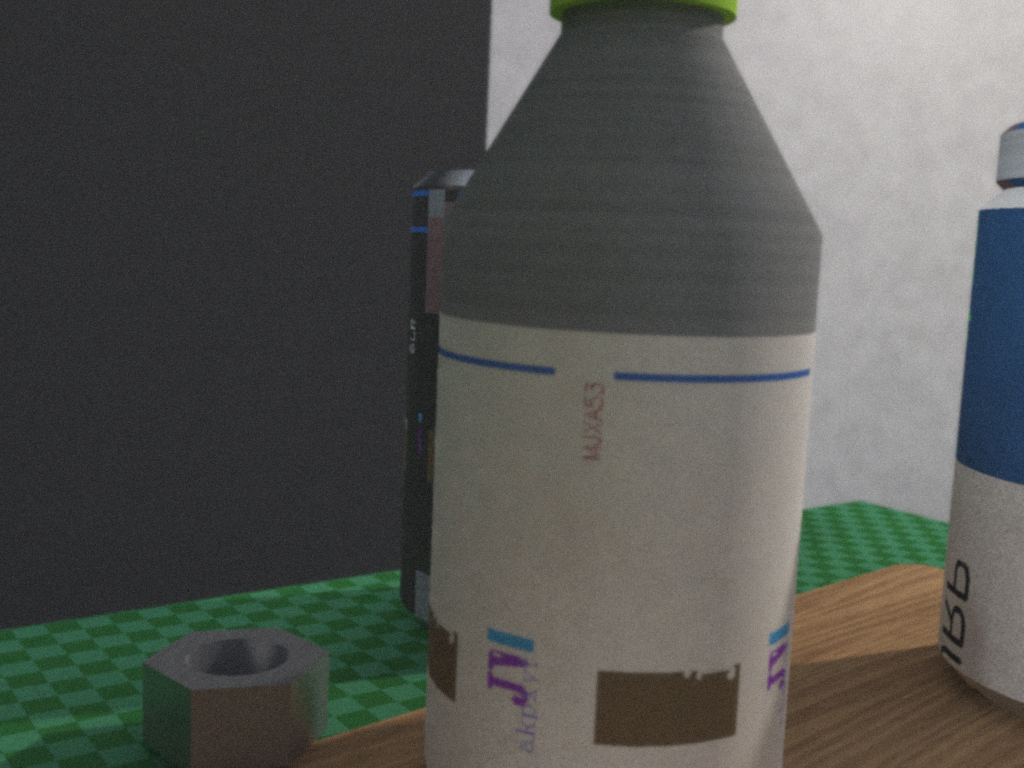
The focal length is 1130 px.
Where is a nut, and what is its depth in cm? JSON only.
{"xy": [235, 706], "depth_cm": 21.6}
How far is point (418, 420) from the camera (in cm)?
29.7
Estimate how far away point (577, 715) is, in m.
0.17
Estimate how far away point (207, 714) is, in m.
0.21
